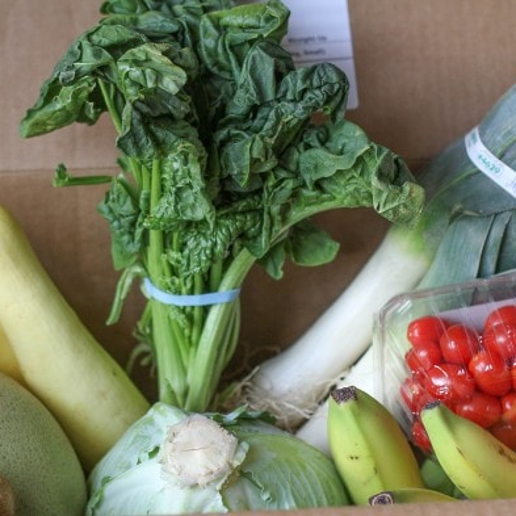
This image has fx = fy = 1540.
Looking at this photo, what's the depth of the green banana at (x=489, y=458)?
34 in

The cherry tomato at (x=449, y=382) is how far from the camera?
36 in

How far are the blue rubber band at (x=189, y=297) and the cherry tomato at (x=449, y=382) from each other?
7 in

